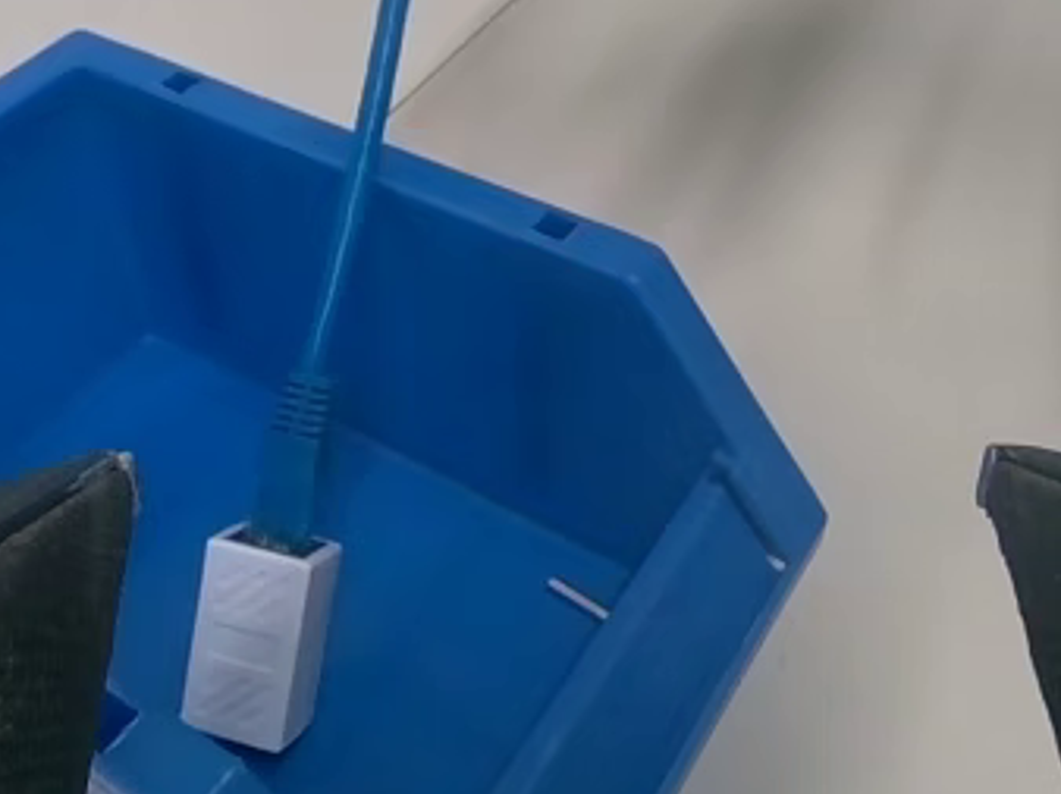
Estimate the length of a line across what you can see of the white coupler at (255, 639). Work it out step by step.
Physical size ~ 2.2 cm
Endpoints: (195, 629), (322, 650)
Size in pixels = sqrt((322 - 195)**2 + (650 - 629)**2) = 129 px
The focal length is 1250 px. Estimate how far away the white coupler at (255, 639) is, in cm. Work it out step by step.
Depth = focal length * physical size / size in pixels = 1250 * 2.2 / 129 = 21.3 cm
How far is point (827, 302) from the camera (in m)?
0.299
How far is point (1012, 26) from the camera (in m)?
0.377
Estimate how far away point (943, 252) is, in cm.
31.0
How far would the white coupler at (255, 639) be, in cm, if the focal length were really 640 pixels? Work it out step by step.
Depth = focal length * physical size / size in pixels = 640 * 2.2 / 129 = 10.9 cm
